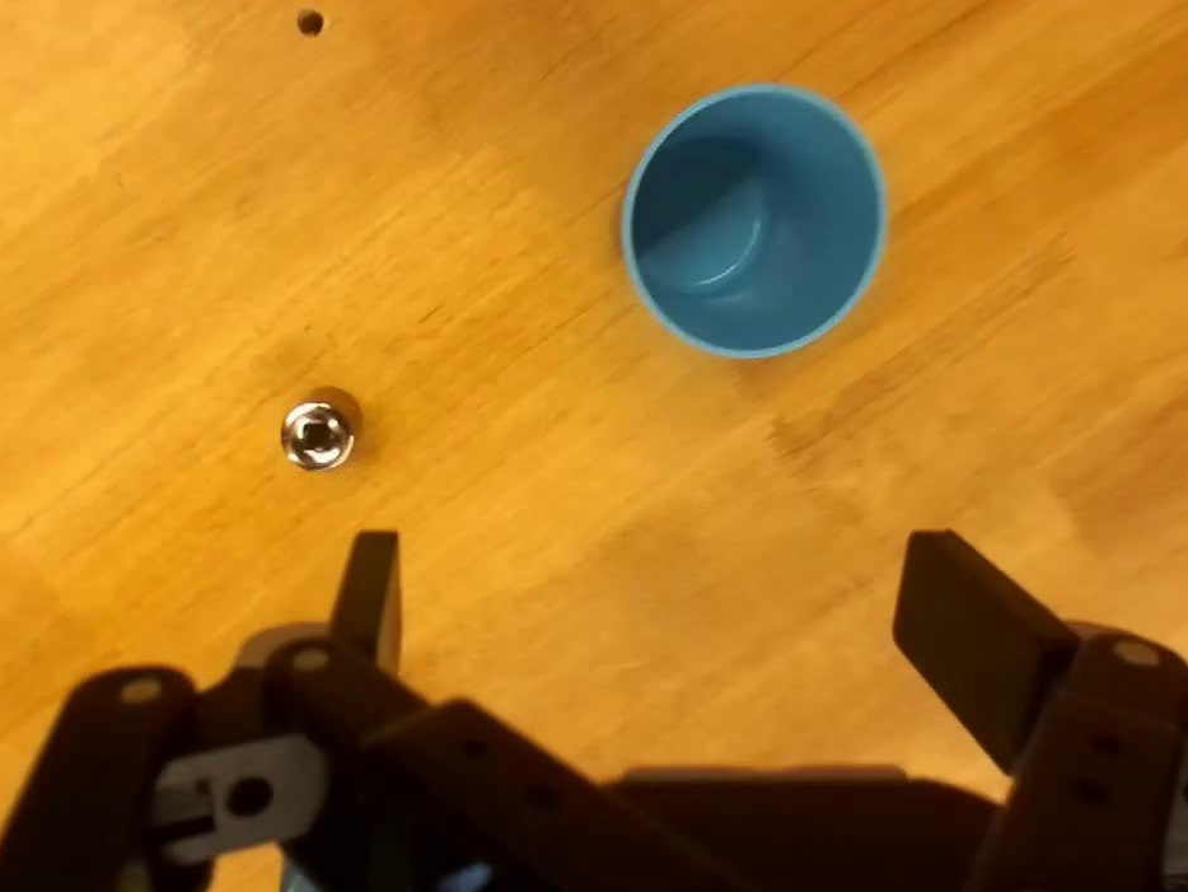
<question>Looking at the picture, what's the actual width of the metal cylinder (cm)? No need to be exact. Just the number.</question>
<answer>3</answer>
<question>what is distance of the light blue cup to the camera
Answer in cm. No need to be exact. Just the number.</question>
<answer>35</answer>
